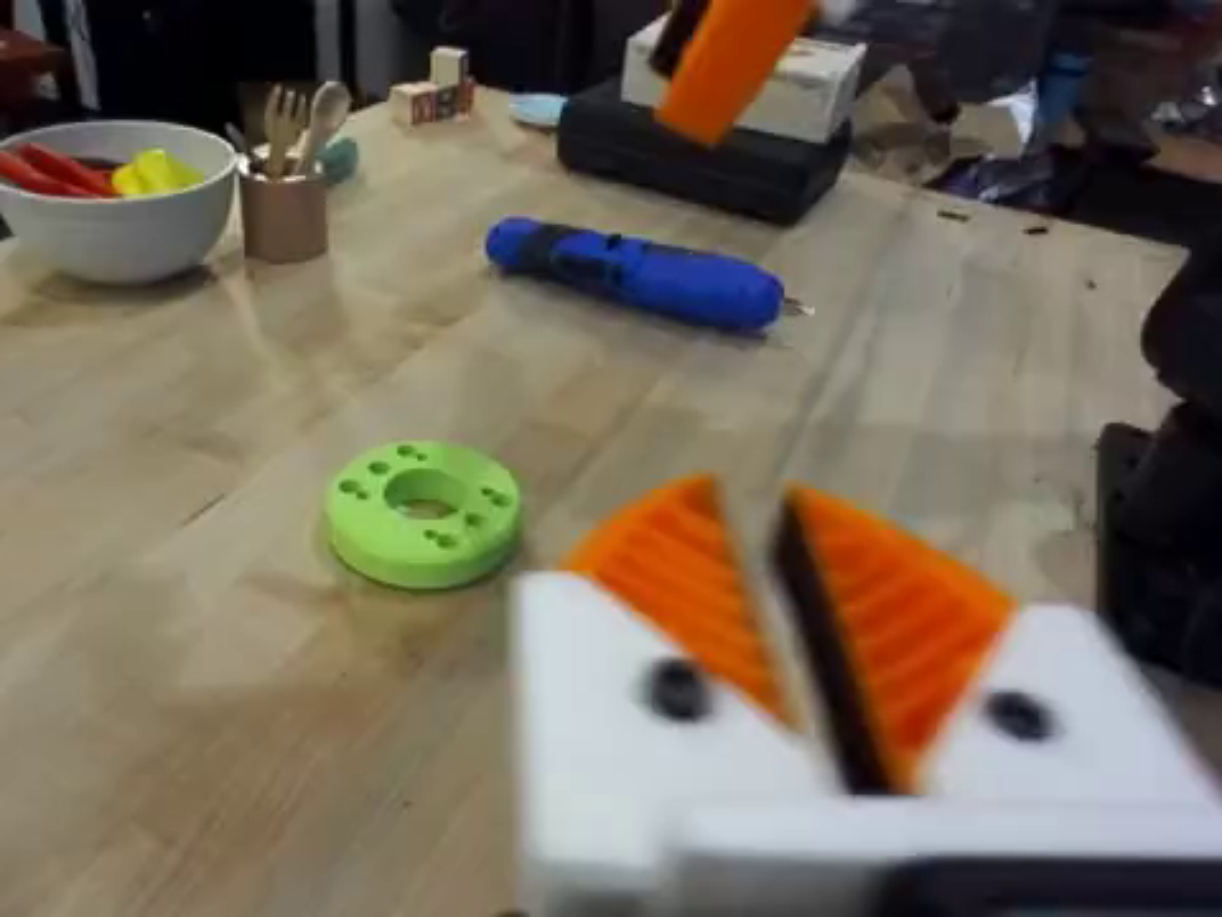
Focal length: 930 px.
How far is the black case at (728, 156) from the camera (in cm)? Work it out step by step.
Real size ≈ 24.7 cm
Endpoints: (561, 126), (837, 177)
Size in pixels = √((837 − 561)² + (177 − 126)²) = 281 px
Distance from the camera = focal length × real size / size in pixels = 930 × 24.7 / 281 = 81.7 cm
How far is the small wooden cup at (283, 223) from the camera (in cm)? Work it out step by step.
Real size ≈ 5.5 cm
Endpoints: (281, 179), (286, 261)
Size in pixels = √((286 − 281)² + (261 − 179)²) = 82 px
Distance from the camera = focal length × real size / size in pixels = 930 × 5.5 / 82 = 62.4 cm
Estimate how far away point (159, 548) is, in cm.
40.8
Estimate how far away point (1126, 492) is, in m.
0.463
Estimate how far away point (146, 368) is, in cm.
52.7
